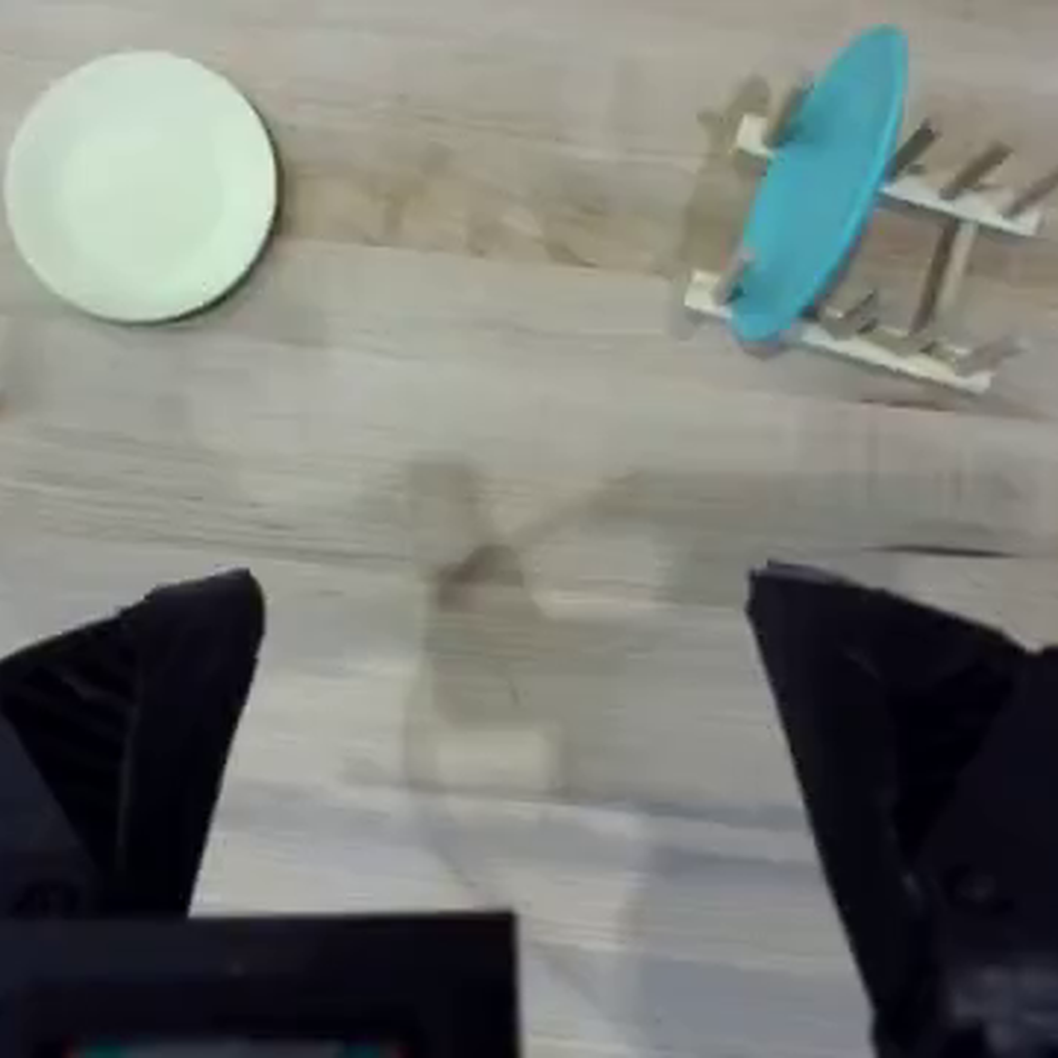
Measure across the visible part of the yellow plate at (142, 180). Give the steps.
Actual size ≈ 11.6 cm
Edge pixels: (4, 186), (277, 186)
Size in pixels = 277 - 4 = 273 px
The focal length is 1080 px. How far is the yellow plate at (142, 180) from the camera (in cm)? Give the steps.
Depth = focal length * actual size / size in pixels = 1080 * 11.6 / 273 = 45.9 cm
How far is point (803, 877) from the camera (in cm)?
44.2
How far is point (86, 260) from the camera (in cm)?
45.3
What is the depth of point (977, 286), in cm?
44.9
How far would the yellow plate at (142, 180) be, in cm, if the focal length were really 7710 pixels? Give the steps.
Depth = focal length * actual size / size in pixels = 7710 * 11.6 / 273 = 327.6 cm
